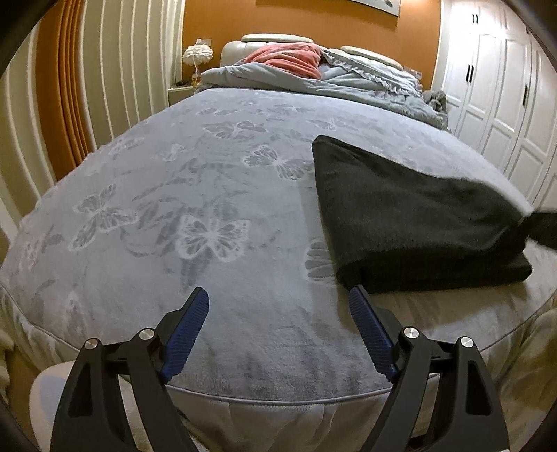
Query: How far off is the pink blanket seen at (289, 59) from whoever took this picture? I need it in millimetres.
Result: Approx. 1002 mm.
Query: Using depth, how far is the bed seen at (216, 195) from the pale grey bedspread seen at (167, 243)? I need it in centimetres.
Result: Approx. 8.0 cm.
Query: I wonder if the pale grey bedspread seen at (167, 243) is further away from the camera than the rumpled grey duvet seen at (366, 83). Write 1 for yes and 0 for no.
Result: 0
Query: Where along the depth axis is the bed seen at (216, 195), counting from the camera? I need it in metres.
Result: Approx. 0.227 m.
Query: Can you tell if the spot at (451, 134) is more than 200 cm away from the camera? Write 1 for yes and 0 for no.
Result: 0
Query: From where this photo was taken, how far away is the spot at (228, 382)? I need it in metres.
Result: Approx. 0.102 m.
